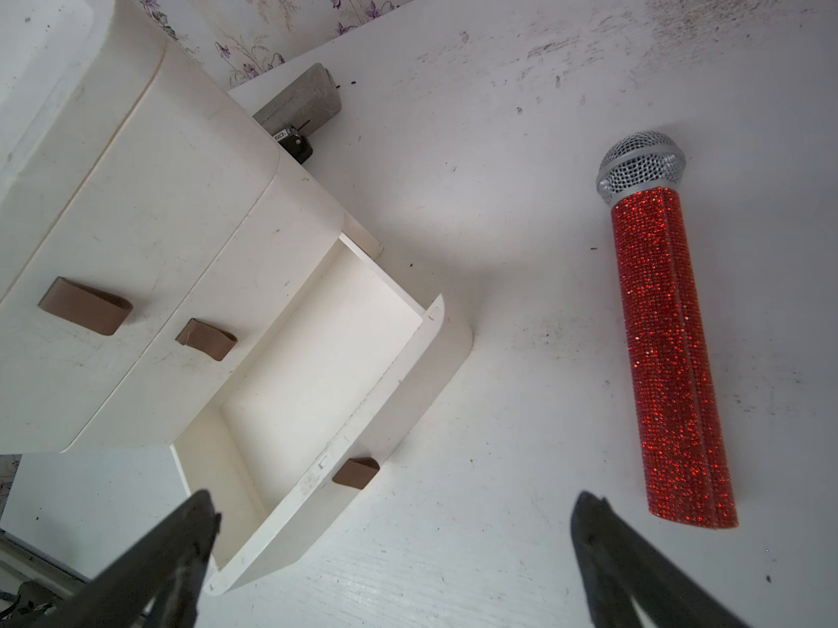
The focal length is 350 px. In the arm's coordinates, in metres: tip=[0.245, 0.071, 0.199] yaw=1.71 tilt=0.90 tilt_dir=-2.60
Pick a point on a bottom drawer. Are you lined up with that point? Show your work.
Bottom drawer: at (371, 413)
Going straight down, the gripper lands at: (506, 472)
Offset right in the image ≈ -0.073 m
Offset up in the image ≈ 0.035 m
Image right, in the arm's axes = (cos(yaw), sin(yaw)) = (cos(1.71), sin(1.71)) = (-0.139, 0.990)
Image up, in the arm's axes = (-sin(yaw), cos(yaw)) = (-0.990, -0.139)
Move = offset right × image right + offset up × image up = -0.073 × (-0.139, 0.990) + 0.035 × (-0.990, -0.139) = (-0.025, -0.077) m
New position = tip + move = (0.245, 0.071) + (-0.025, -0.077) = (0.220, -0.006) m
Distance to move = √((-0.025)² + (-0.077)²) = 0.081 m
Lined up (within 0.02 m)? 0.081 ≥ 0.02, so no
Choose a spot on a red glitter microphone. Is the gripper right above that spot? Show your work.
Red glitter microphone: at (664, 336)
Going straight down, the gripper lands at: (506, 472)
Offset right in the image ≈ 0.104 m
Offset up in the image ≈ 0.075 m
Image right, in the arm's axes = (cos(yaw), sin(yaw)) = (cos(1.71), sin(1.71)) = (-0.139, 0.990)
Image up, in the arm's axes = (-sin(yaw), cos(yaw)) = (-0.990, -0.139)
Move = offset right × image right + offset up × image up = 0.104 × (-0.139, 0.990) + 0.075 × (-0.990, -0.139) = (-0.089, 0.093) m
New position = tip + move = (0.245, 0.071) + (-0.089, 0.093) = (0.156, 0.164) m
Distance to move = √((-0.089)² + 0.093²) = 0.129 m
Lined up (within 0.02 m)? 0.129 ≥ 0.02, so no
